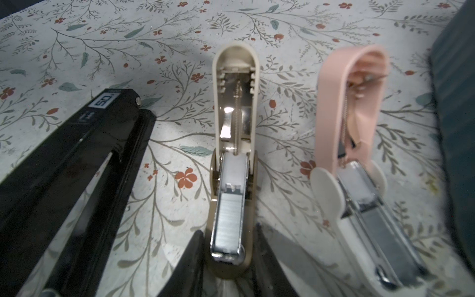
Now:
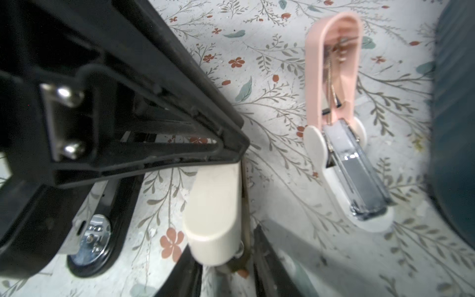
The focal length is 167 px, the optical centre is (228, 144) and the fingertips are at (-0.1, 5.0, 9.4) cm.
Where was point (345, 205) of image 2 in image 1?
[368, 268]
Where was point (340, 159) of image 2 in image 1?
[359, 210]
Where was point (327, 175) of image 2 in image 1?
[343, 228]
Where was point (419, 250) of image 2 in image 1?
out of view
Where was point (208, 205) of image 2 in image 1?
out of view
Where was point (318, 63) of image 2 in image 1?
[338, 101]
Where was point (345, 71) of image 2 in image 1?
[362, 109]
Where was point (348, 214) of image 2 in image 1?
[372, 281]
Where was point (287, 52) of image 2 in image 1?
[283, 76]
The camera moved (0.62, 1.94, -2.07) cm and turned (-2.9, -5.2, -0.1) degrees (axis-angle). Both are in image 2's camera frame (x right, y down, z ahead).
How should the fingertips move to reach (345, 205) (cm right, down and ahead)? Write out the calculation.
Match in image 1: (368, 268)
Lens distortion: small
Without the rotation = (368, 268) rotated by (2.9, 5.2, 0.1) degrees = (390, 265)
Parallax in y = 265 - 205 = 60 px
Pixels from centre = 265 - 144 = 121 px
Depth = (focal length · move down - pixels from centre · move ahead) / parallax = (167 · 1.94 - 121 · (-2.07)) / 60 = (323.98 - (-250.47)) / 60 = 574.45 / 60 = 9.6 cm
Right of the camera ≈ 6.7 cm
Down from the camera ≈ 3.3 cm
From the fingertips = (right, down, depth) - fingertips = (6.7, 3.3, 9.6) - (-0.1, 5.0, 9.4) = (6.8, -1.7, 0.2) cm
Is that point where the fingertips would close? no
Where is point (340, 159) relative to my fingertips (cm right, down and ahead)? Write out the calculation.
Match in image 1: (359, 210)
Lens distortion: small
Without the rotation = (359, 210) rotated by (2.9, 5.2, 0.1) degrees = (382, 205)
Parallax in y = 205 - 159 = 46 px
Pixels from centre = 205 - 144 = 61 px
Depth = (focal length · move down - pixels from centre · move ahead) / parallax = (167 · 1.94 - 61 · (-2.07)) / 46 = (323.98 - (-126.27)) / 46 = 450.25 / 46 = 9.8 cm
Right of the camera = (x - centre x) · depth / focal length = (340 - 228) · 9.8 / 167 = 6.6 cm
Down from the camera = (y - centre y) · depth / focal length = (159 - 144) · 9.8 / 167 = 0.9 cm
From the fingertips = (right, down, depth) - fingertips = (6.6, 0.9, 9.8) - (-0.1, 5.0, 9.4) = (6.7, -4.1, 0.4) cm
Is that point where the fingertips would close? no
